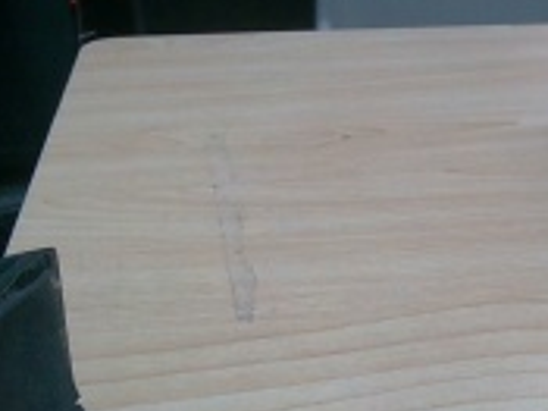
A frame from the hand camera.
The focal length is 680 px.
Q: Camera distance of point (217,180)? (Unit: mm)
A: about 416 mm
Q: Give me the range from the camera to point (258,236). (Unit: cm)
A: about 36 cm
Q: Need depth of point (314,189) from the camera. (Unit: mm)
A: about 403 mm
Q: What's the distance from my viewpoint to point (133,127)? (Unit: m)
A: about 0.48 m
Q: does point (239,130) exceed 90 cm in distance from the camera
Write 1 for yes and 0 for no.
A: 0
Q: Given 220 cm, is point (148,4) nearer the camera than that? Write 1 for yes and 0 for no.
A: 1
